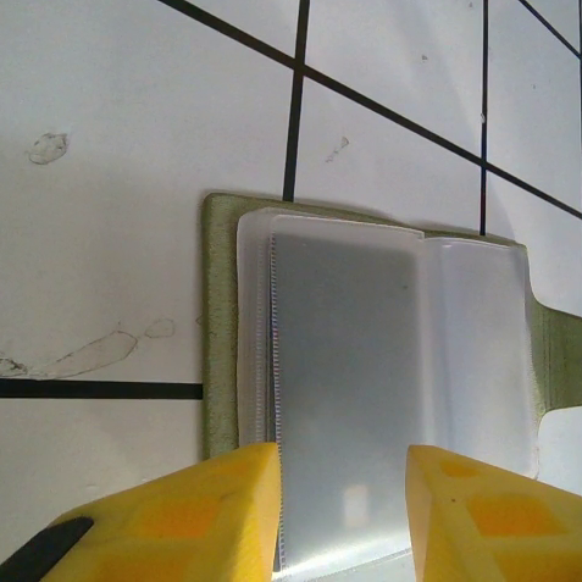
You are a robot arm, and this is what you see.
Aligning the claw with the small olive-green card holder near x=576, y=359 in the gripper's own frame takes 0.102 m right and 0.046 m down.
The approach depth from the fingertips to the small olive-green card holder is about 0.105 m.
